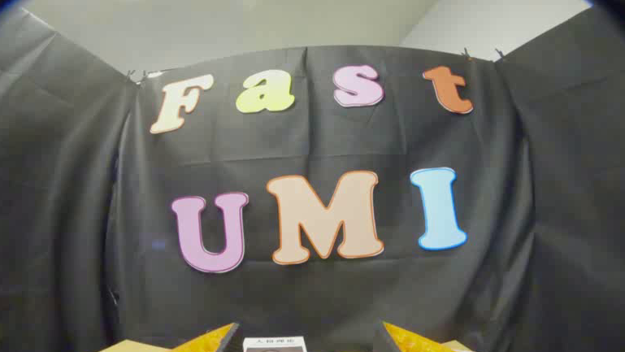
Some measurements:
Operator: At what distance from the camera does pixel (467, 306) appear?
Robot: ~28 inches
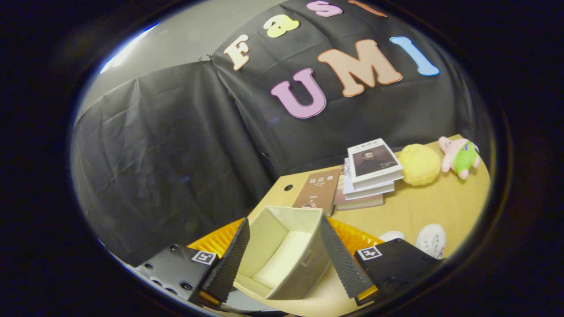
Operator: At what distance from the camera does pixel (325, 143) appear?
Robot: ~33 inches
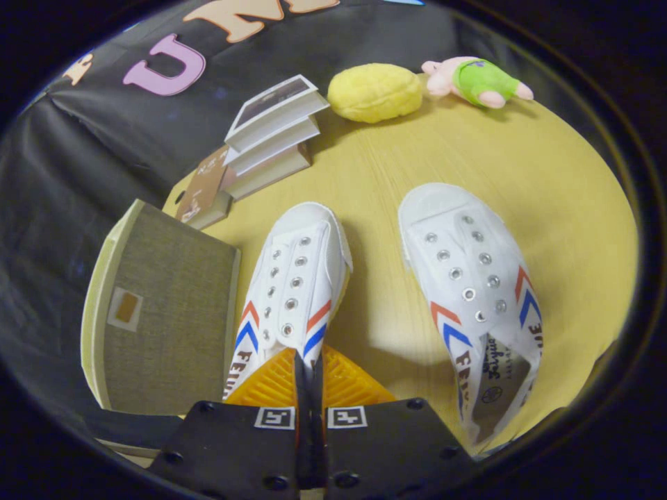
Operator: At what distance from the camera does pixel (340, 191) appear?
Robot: ~11 inches
